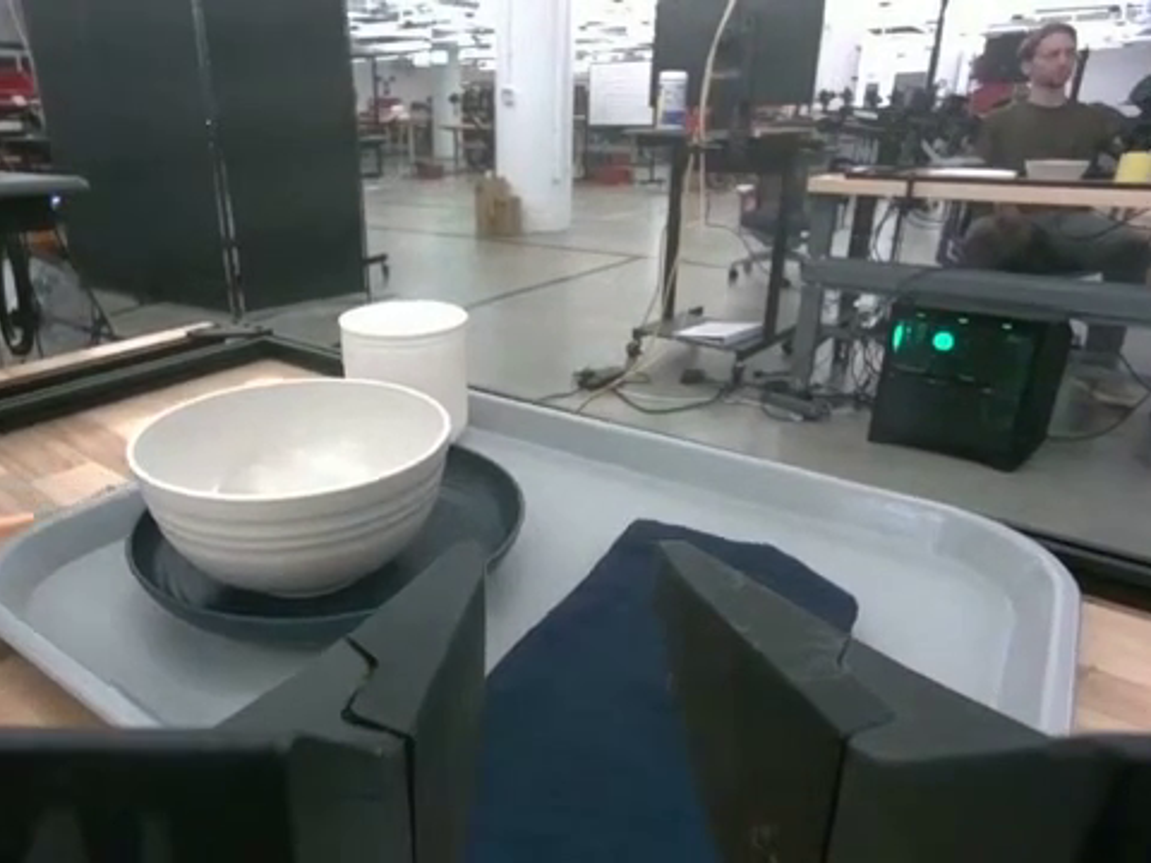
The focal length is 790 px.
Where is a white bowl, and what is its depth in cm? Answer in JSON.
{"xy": [288, 468], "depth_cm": 42.8}
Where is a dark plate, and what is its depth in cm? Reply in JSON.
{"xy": [480, 507], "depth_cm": 43.3}
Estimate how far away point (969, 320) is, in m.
2.48
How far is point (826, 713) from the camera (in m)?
0.06
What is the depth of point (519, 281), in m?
4.60
